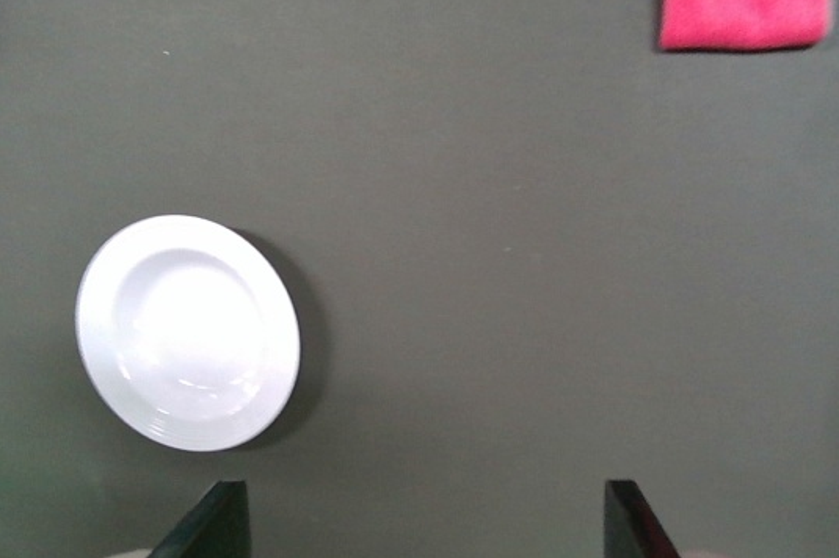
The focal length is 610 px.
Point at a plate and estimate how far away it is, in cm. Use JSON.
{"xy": [187, 317], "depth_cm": 57.5}
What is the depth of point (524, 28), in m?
0.493
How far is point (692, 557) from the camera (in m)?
0.541
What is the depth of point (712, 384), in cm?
51.6
